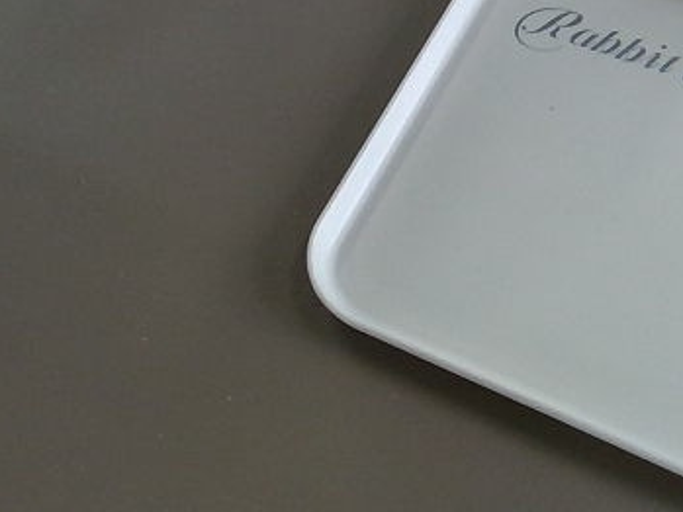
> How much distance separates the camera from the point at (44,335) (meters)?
Approximately 0.376 meters
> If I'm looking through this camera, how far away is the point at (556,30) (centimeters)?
Approximately 40.6 centimeters
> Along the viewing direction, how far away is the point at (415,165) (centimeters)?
Approximately 38.6 centimeters
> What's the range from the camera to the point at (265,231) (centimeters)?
Approximately 38.3 centimeters
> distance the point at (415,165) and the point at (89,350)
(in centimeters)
Approximately 15.5 centimeters
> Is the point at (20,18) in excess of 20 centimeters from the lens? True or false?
True
